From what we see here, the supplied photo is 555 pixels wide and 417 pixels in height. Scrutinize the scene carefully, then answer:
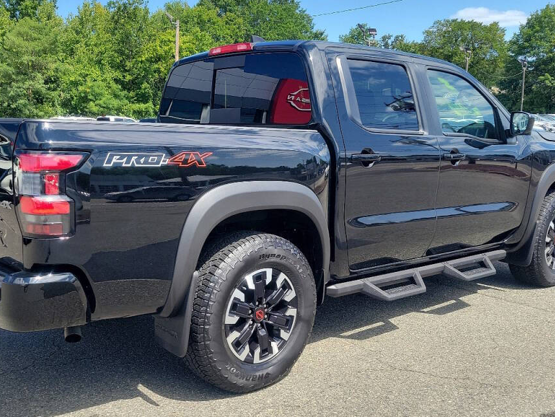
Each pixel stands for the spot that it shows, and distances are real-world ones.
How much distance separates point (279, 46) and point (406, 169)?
45.5 inches

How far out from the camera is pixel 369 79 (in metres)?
4.05

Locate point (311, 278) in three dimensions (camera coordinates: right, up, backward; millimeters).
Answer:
(192, -403, -3490)

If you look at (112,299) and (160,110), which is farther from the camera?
(160,110)

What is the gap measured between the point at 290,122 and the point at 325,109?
0.29 meters

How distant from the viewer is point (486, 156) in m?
4.74

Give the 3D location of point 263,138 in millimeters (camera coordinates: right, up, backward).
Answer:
(-78, 378, -3305)

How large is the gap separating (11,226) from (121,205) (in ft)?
1.67

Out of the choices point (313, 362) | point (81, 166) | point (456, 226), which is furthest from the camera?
point (456, 226)

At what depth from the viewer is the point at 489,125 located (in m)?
4.95

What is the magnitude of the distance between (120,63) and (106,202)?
52630 millimetres

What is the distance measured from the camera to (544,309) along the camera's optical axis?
5.05m

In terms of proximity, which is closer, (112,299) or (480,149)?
(112,299)

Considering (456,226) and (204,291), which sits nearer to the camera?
(204,291)

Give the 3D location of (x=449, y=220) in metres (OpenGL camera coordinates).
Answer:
(1.23, -0.09, -4.47)

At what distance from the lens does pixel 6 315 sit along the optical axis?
255 cm

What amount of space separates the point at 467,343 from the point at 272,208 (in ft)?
6.08

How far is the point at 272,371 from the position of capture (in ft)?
10.9

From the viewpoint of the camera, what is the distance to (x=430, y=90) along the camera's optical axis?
447 centimetres

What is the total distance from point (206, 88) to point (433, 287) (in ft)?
9.13

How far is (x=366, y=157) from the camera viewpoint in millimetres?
3777

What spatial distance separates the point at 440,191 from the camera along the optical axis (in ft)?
14.2

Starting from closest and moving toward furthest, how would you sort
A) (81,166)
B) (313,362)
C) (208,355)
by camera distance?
(81,166)
(208,355)
(313,362)
